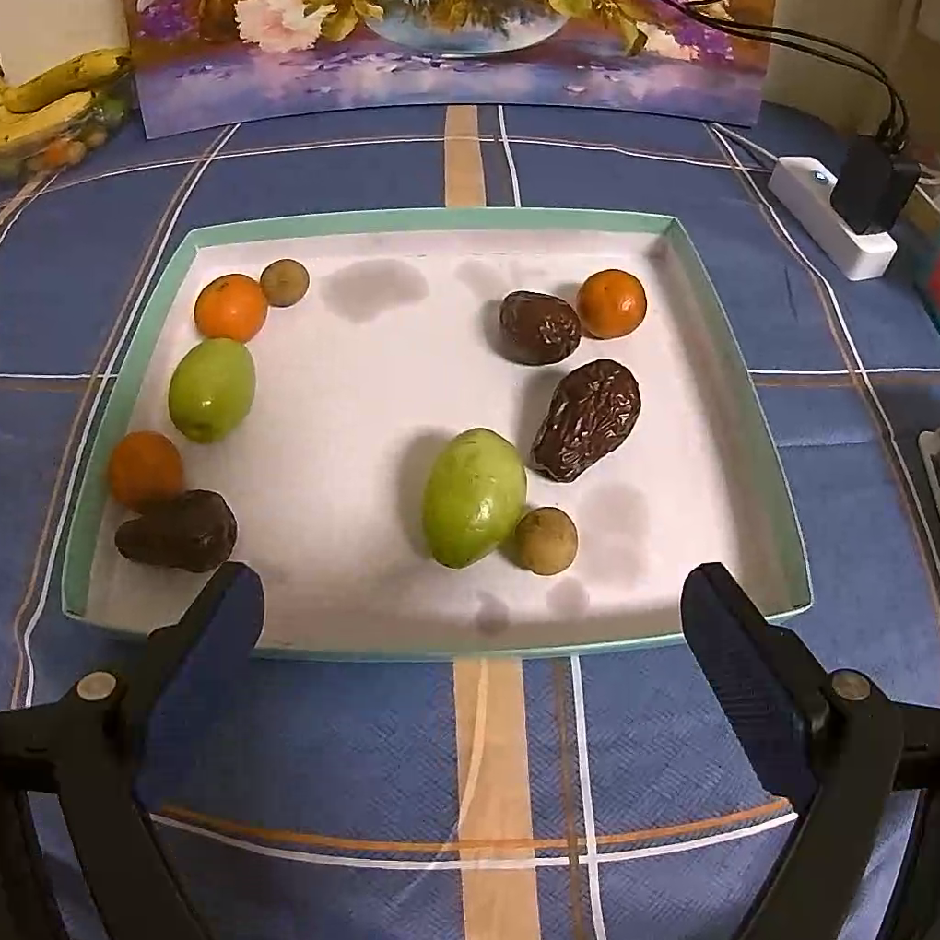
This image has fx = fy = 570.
Whats the length of the green fruit @ (x=478, y=481)
In cm, please. Roughly is fine. Reply in plain English.

The maximum extent of the green fruit @ (x=478, y=481) is roughly 5 centimetres.

Would the green fruit @ (x=478, y=481) make it through a 1 centimetre-wide passage? Answer yes or no.

No

Set the gripper width for the dark wrinkled fruit @ (x=596, y=402): how wide is it in cm? Roughly is fine. Reply in plain English.

Edge to edge, the dark wrinkled fruit @ (x=596, y=402) spans 3 centimetres.

how far between the dark wrinkled fruit @ (x=596, y=402) and the white tray @ (x=386, y=360)
In cm, please. Roughly is fine. Reply in plain English.

Measured point to point, the dark wrinkled fruit @ (x=596, y=402) and the white tray @ (x=386, y=360) are 11 centimetres apart.

What would the dark wrinkled fruit @ (x=596, y=402) measure tip to tip in cm? Roughly is fine. Reply in plain English.

The object referred to as the dark wrinkled fruit @ (x=596, y=402) is roughly 6 centimetres long.

